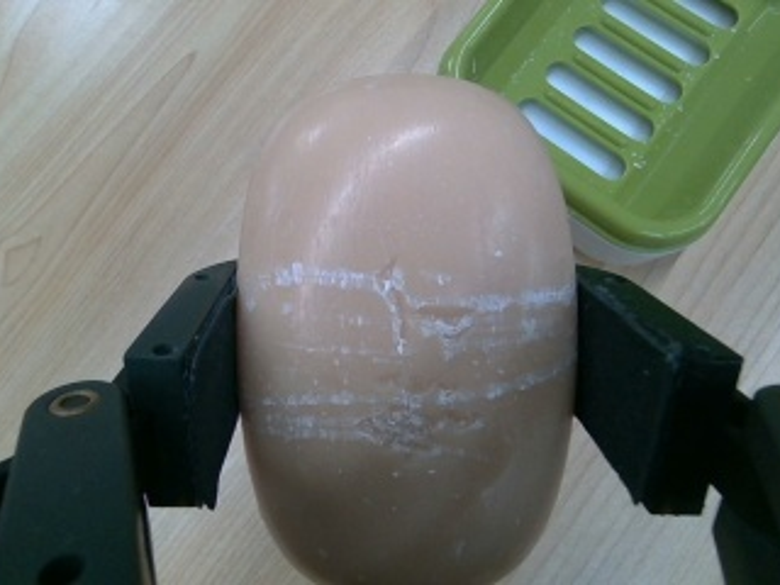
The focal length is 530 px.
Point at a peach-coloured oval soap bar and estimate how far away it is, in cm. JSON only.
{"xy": [408, 269], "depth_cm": 7.5}
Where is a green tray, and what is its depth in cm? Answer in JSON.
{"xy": [659, 86], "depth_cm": 18.4}
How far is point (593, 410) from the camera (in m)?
0.08
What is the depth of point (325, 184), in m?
0.08
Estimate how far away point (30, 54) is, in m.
0.21
